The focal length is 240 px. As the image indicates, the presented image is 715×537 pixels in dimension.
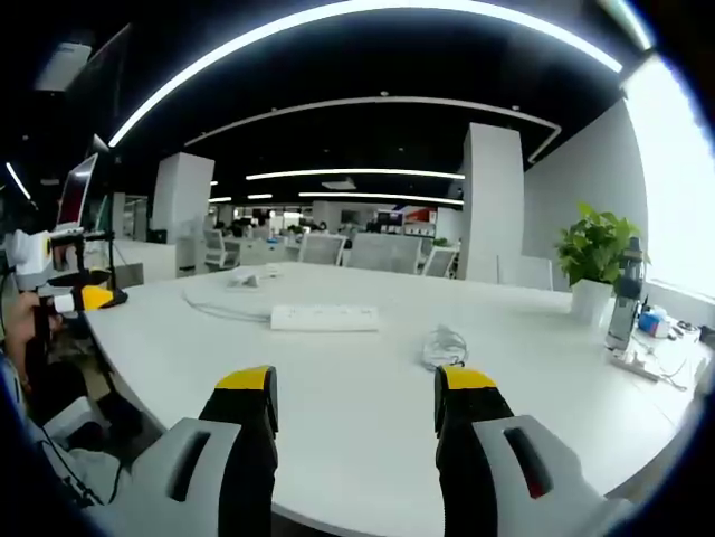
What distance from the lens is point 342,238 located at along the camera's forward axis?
2.12 m

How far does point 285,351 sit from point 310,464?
206mm

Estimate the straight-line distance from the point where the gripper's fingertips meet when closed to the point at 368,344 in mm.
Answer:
270

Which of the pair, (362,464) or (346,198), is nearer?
(362,464)

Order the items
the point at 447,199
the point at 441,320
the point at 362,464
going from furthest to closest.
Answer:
the point at 447,199, the point at 441,320, the point at 362,464

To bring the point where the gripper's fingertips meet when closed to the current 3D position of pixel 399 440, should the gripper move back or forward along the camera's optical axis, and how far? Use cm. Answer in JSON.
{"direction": "forward", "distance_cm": 4.9}

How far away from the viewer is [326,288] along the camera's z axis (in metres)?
0.77

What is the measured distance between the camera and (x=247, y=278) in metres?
0.69

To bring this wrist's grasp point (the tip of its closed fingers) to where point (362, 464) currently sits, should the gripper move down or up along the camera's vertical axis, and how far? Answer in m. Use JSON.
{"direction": "down", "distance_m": 0.106}

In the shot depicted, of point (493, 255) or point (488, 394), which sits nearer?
point (488, 394)

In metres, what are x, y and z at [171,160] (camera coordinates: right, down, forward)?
(-3.800, -2.231, 3.458)

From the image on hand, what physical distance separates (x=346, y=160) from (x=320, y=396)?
14.770 ft

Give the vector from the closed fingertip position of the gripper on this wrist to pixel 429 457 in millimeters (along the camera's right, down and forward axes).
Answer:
(54, 110, 25)

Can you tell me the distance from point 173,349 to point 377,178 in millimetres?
4679

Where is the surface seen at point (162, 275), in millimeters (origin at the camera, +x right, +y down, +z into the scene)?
(-1770, 69, 1665)

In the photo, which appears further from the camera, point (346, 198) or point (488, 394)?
point (346, 198)

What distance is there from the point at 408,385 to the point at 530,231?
3.38 metres

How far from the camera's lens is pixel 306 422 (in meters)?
0.19

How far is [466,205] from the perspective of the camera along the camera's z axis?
2.48m

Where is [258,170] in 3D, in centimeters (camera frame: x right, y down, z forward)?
(-208.7, -211.6, 456.1)

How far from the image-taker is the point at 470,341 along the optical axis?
40.8cm

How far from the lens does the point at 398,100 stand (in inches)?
82.37

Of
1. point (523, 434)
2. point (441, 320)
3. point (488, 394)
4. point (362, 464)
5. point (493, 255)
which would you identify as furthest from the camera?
point (493, 255)

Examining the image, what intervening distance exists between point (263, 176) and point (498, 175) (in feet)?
14.27

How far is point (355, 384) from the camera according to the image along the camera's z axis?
27.0 cm

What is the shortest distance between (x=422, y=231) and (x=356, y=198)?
1454 millimetres

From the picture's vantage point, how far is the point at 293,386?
249mm
